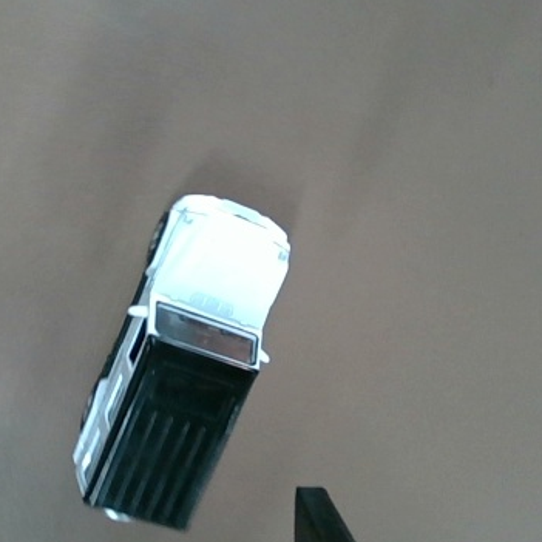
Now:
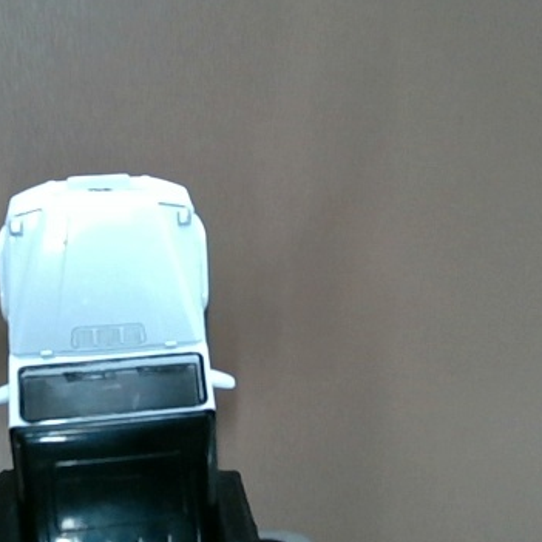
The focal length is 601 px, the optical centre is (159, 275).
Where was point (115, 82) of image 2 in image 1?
[263, 178]
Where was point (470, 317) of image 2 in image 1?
[407, 405]
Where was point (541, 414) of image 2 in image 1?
[422, 481]
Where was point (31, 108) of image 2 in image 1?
[206, 173]
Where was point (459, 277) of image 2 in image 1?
[412, 379]
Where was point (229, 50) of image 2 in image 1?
[339, 186]
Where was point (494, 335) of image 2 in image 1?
[416, 422]
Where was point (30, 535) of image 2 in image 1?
moved
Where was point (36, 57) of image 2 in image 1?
[223, 143]
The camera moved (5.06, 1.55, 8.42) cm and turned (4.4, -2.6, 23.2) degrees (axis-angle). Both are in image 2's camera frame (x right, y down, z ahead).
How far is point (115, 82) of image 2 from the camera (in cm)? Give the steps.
Match in image 1: (263, 178)
Lens distortion: small
Without the rotation = (263, 178) rotated by (-4.4, 2.6, -23.2) degrees = (252, 185)
Parallax in x = 252 - 115 = 137 px
Pixels from centre = 252 - 159 = 93 px
Depth = (focal length · move right - pixels from centre · move ahead) / parallax = (601 · 5.06 - 93 · 8.42) / 137 = (3041.06 - 783.06) / 137 = 2258 / 137 = 16.5 cm
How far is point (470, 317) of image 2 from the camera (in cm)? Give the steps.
Match in image 1: (407, 405)
Lens distortion: small
Without the rotation = (407, 405) rotated by (-4.4, 2.6, -23.2) degrees = (484, 338)
Parallax in y = 338 - 317 = 21 px
Pixels from centre = 338 - 275 = 63 px
Depth = (focal length · move down - pixels from centre · move ahead) / parallax = (601 · 1.55 - 63 · 8.42) / 21 = (931.55 - 530.46) / 21 = 401.09 / 21 = 19.1 cm
